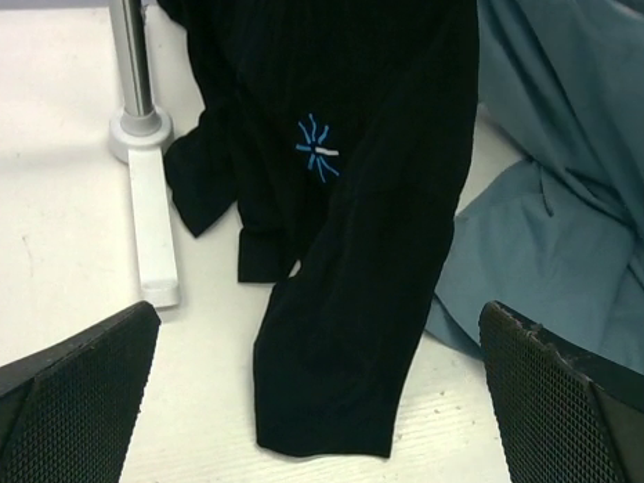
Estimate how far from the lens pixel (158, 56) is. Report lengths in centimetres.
Looks like 59.9 cm.
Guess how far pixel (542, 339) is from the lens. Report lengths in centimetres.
11.0 cm, roughly.
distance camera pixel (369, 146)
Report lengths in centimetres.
Close to 28.6 cm.
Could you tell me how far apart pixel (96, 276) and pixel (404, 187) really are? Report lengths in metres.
roughly 0.287 m
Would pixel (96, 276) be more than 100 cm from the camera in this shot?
No
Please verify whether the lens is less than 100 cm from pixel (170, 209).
Yes
